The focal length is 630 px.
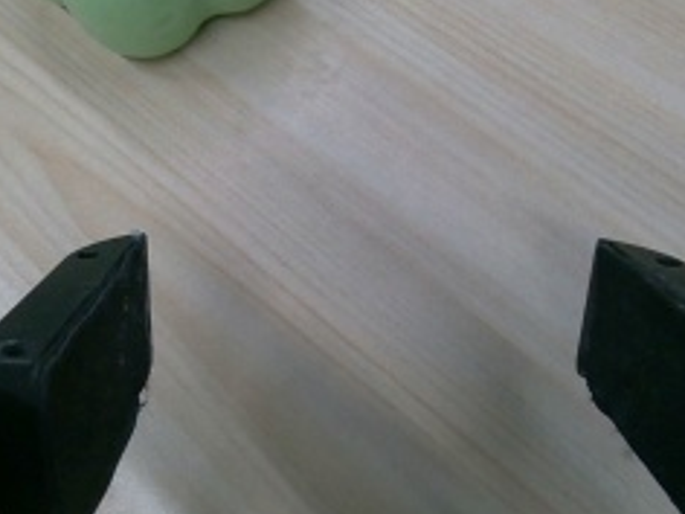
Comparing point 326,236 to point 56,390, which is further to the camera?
point 326,236

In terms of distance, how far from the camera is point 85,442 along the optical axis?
72 mm

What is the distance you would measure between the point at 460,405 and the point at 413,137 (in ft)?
0.187

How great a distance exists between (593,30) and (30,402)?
0.140 m

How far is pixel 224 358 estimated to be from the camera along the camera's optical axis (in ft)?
0.417

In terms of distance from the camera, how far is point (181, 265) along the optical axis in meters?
0.132

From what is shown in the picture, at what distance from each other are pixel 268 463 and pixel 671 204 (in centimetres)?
9.8

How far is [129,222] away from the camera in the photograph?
134 mm

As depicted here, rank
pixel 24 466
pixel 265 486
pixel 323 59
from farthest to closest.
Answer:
pixel 323 59 > pixel 265 486 > pixel 24 466

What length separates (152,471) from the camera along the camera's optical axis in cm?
12.2

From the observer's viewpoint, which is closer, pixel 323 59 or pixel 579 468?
pixel 579 468

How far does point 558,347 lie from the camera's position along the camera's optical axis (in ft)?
0.421

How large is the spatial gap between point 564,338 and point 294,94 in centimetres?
7.7

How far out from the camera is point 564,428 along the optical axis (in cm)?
12.4

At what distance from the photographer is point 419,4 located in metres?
0.149

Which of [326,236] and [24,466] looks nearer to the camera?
[24,466]

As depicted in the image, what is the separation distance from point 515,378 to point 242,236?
62 mm

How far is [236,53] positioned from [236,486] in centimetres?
9.4

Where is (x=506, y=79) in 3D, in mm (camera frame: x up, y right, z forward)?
(40, 37, 143)

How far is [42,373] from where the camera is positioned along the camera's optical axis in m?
0.062

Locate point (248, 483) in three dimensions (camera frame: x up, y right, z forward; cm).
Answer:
(-4.3, -1.8, 12.1)

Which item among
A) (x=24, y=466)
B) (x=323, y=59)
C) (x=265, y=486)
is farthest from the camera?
(x=323, y=59)

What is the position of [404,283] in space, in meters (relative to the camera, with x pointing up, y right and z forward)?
(-0.005, 0.013, 0.131)
